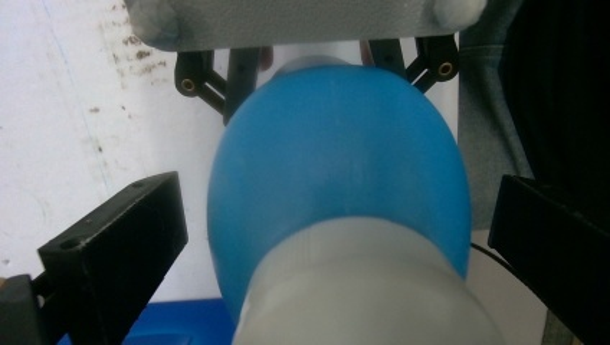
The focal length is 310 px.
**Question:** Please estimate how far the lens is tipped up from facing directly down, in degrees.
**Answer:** 16°

